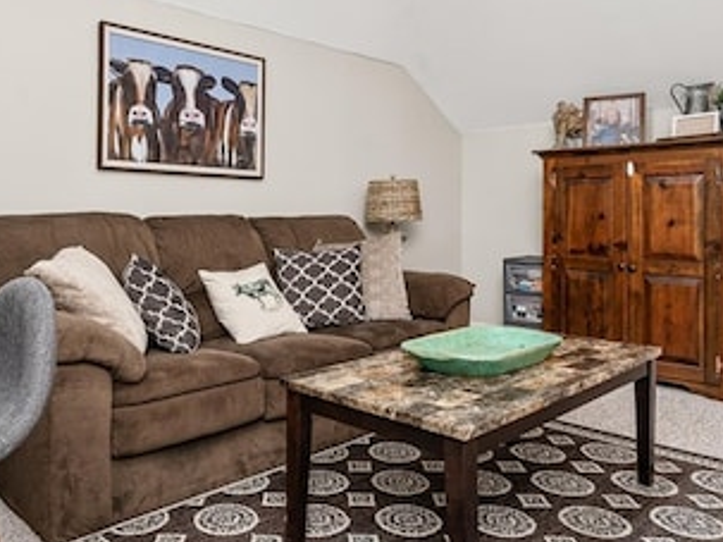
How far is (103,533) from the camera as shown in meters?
2.23

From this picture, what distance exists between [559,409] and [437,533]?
0.57 meters

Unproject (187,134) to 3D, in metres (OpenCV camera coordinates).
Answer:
(-1.00, -0.78, 3.69)

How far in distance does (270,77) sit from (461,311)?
1.87 m

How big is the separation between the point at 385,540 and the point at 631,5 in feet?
11.0

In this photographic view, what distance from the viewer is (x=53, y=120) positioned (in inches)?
124

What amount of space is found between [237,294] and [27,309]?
1956 millimetres

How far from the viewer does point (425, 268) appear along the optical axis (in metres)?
5.39

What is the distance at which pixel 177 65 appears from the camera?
3598 millimetres

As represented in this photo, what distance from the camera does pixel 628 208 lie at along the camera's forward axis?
4111mm

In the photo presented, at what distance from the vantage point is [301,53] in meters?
4.33

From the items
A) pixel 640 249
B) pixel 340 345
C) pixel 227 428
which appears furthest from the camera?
pixel 640 249

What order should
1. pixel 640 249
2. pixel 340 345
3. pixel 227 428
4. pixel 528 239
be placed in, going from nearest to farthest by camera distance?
pixel 227 428, pixel 340 345, pixel 640 249, pixel 528 239

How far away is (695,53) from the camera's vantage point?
4.10 m

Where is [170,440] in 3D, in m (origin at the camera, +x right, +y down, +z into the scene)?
(-0.68, 0.58, 2.37)

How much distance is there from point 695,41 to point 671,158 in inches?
29.7

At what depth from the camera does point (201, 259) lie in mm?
3418

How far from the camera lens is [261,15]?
3.95 m

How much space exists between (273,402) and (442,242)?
10.0 feet

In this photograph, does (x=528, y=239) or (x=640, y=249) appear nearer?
(x=640, y=249)

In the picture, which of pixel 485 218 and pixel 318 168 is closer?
pixel 318 168

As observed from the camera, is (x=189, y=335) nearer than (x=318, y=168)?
Yes

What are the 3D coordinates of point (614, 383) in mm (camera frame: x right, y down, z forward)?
(858, 372, 2425)
